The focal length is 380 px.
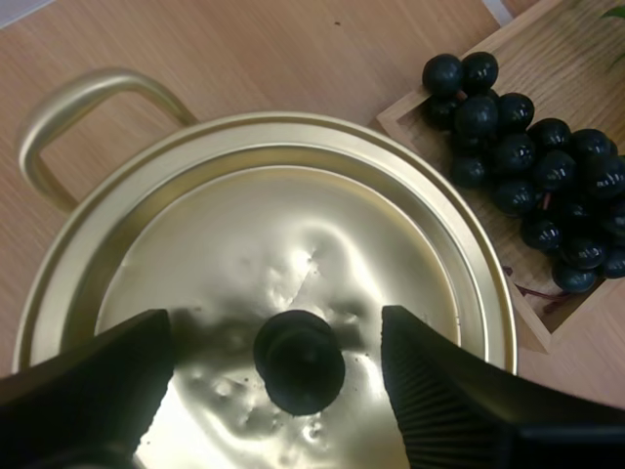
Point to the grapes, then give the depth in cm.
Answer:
[527, 156], 18.5 cm

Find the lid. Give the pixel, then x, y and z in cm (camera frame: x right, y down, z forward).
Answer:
(292, 235), at (-1.0, 0.1, 13.7)

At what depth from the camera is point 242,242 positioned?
0.440ft

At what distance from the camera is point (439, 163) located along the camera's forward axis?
22.0 cm

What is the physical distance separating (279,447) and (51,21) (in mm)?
231

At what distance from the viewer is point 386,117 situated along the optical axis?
0.201m

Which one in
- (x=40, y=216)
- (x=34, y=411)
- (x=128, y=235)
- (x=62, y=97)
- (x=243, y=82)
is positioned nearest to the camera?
(x=34, y=411)

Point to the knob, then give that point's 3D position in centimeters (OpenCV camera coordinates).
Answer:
(298,360), at (-0.6, 3.5, 10.5)

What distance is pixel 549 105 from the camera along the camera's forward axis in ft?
0.784

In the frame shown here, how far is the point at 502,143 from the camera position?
0.189m

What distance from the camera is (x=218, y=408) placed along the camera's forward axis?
4.89 inches

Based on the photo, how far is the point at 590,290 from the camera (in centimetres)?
21.8

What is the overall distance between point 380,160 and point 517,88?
150 mm

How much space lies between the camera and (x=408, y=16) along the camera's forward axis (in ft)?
0.771

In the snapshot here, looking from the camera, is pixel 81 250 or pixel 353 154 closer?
pixel 81 250

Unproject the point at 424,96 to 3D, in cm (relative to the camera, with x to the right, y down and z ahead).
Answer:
(5.6, -7.4, 20.4)

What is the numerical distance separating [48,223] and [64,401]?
148 millimetres

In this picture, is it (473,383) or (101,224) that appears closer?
(473,383)

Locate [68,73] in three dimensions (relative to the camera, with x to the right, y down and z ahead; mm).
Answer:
(-129, -82, 193)

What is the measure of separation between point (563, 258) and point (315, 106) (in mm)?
159
